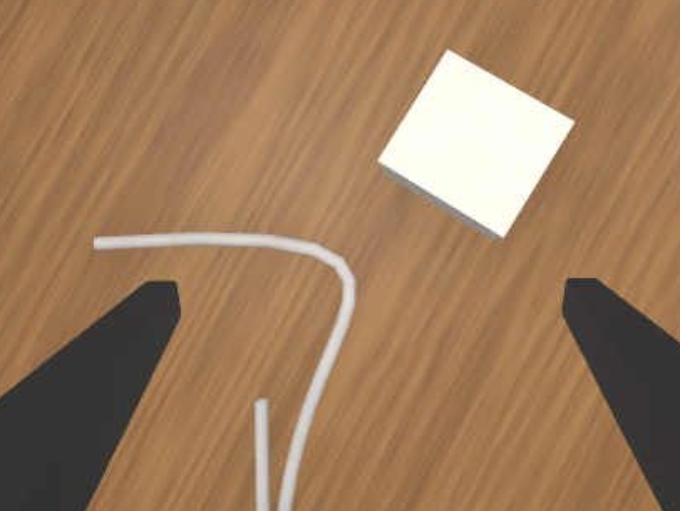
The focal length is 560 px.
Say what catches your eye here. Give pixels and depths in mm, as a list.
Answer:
- block [474,146]: 191 mm

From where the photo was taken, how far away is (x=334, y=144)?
0.233m

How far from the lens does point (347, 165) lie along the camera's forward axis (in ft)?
0.764

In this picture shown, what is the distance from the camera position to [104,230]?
24.9cm

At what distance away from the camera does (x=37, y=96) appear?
0.253m

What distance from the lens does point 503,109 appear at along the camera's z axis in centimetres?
18.9

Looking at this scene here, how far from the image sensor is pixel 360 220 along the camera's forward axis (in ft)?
0.762

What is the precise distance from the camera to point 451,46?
0.225 m
